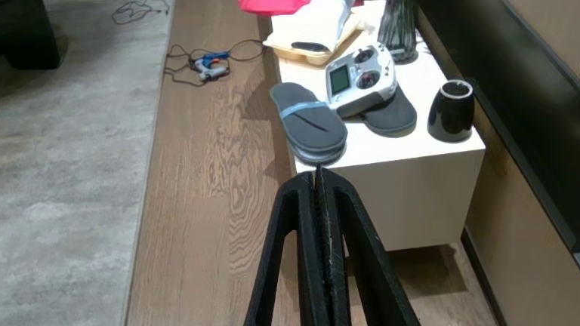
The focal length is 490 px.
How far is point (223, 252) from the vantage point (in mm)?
1326

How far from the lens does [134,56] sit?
213.3cm

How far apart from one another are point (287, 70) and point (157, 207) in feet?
1.94

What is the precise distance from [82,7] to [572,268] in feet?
8.28

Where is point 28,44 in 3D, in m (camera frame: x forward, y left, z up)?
(2.048, 1.111, 0.497)

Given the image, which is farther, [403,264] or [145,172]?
[145,172]

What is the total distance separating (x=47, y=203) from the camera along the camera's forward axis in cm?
150.6

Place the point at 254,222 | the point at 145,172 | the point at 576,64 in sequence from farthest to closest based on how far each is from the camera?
the point at 145,172
the point at 254,222
the point at 576,64

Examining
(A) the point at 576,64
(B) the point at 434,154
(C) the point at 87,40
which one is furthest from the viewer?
(C) the point at 87,40

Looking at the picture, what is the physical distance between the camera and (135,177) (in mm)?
1564

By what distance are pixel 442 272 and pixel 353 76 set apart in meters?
0.55

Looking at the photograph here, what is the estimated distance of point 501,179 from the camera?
3.431 ft

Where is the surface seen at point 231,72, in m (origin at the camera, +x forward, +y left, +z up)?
(2.002, 0.247, 0.367)

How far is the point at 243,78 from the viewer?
6.427ft

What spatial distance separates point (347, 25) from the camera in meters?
1.32

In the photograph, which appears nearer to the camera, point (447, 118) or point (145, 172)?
point (447, 118)

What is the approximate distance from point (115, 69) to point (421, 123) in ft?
4.85

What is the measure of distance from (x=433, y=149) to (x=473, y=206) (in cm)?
29.8

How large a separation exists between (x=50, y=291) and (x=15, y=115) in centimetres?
92.6

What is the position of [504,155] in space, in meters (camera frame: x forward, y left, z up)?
(1.029, -0.441, 0.014)

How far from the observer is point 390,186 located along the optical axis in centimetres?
102.5

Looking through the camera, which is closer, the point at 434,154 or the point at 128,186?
the point at 434,154

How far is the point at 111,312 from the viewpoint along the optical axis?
1193 mm
